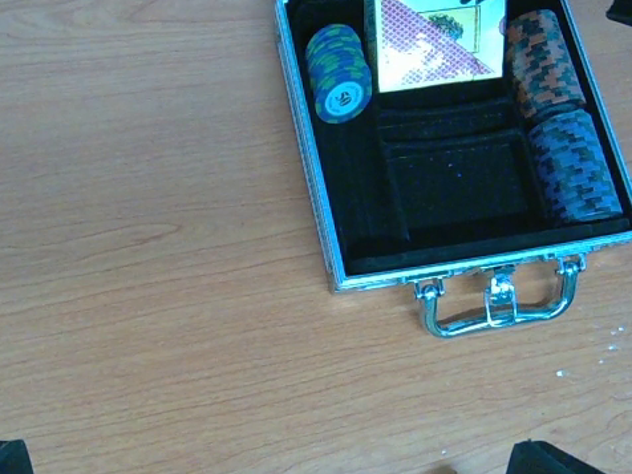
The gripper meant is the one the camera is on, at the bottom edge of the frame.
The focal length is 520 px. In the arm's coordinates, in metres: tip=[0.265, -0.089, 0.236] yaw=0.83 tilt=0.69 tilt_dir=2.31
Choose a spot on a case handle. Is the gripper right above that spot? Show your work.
Case handle: at (505, 312)
Spot straight below the gripper: (242, 437)
Offset right in the picture: about 0.165 m
Offset up in the picture: about 0.075 m
Picture right, in the arm's axes = (cos(yaw), sin(yaw)) = (cos(0.83), sin(0.83)) = (0.675, 0.738)
Picture up, in the arm's axes = (-sin(yaw), cos(yaw)) = (-0.738, 0.675)
Move = offset right * picture right + offset up * picture up = 0.165 * (0.675, 0.738) + 0.075 * (-0.738, 0.675) = (0.056, 0.172) m
Target = tip + move = (0.265, -0.089) + (0.056, 0.172) = (0.321, 0.083) m
Distance to move = sqrt(0.056^2 + 0.172^2) = 0.181 m
Lined up (within 0.02 m)? 0.181 >= 0.02, so no
